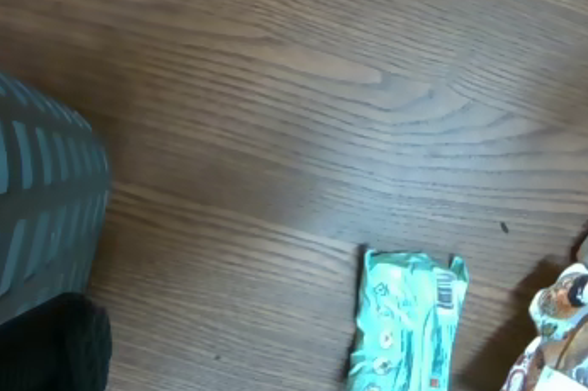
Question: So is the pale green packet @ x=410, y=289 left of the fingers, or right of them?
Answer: right

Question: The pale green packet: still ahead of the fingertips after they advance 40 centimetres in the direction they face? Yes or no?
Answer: no

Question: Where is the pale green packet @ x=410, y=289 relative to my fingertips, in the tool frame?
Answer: right by 3.0 centimetres, down by 18.4 centimetres, forward by 21.4 centimetres

